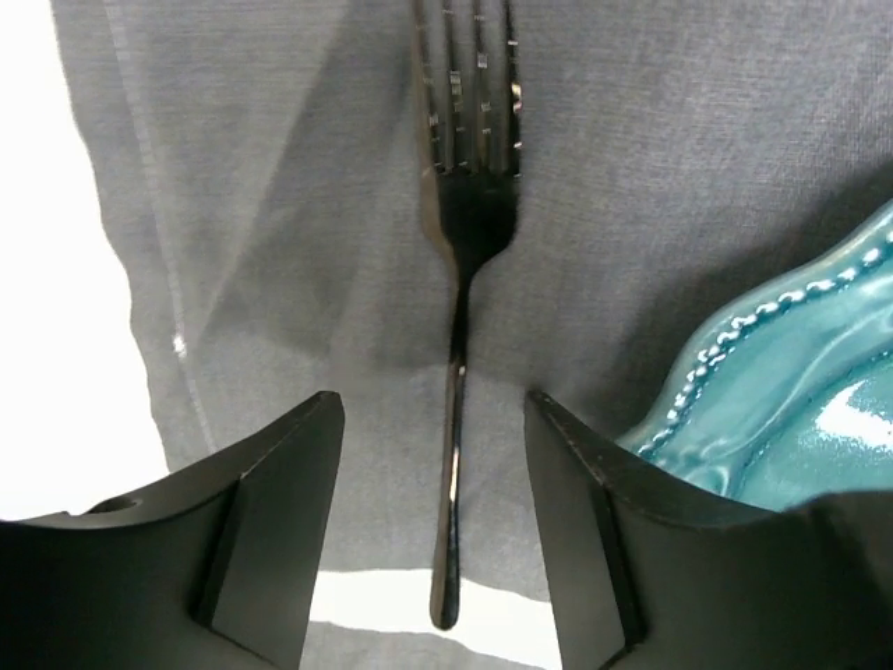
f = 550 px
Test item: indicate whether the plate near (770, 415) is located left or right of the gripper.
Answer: right
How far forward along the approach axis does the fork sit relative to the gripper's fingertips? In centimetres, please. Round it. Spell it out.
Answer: three centimetres
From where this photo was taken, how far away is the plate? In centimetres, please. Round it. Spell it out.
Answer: thirteen centimetres
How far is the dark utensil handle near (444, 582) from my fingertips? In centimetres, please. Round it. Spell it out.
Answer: eight centimetres
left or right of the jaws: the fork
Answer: right
